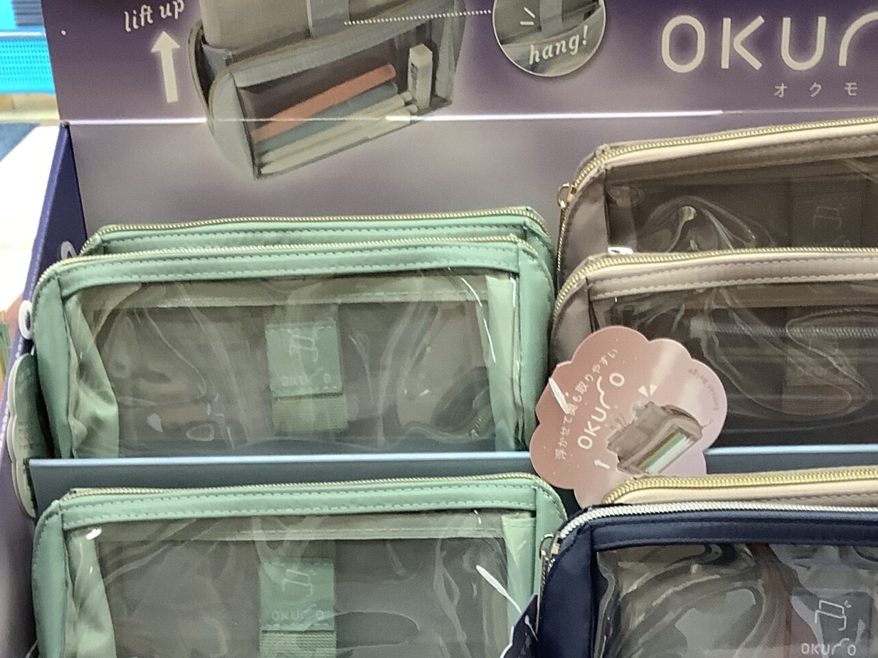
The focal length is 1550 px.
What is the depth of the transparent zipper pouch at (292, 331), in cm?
60.9
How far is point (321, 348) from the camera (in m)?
0.582
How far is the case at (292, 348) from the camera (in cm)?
60.9
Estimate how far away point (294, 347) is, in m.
0.582
